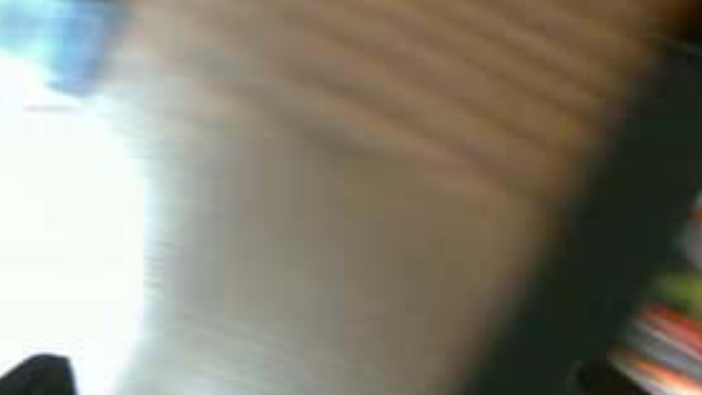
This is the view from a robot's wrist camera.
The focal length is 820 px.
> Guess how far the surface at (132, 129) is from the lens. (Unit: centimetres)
I'd estimate 27 centimetres.
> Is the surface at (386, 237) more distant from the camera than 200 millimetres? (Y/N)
Y
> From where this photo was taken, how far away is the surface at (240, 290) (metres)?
I'd say 0.30 metres.
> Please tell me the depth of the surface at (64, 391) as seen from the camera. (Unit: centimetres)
Looks like 9 centimetres.
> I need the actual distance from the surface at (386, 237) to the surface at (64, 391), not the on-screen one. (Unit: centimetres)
The distance is about 20 centimetres.
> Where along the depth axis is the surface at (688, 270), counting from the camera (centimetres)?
About 25 centimetres from the camera.
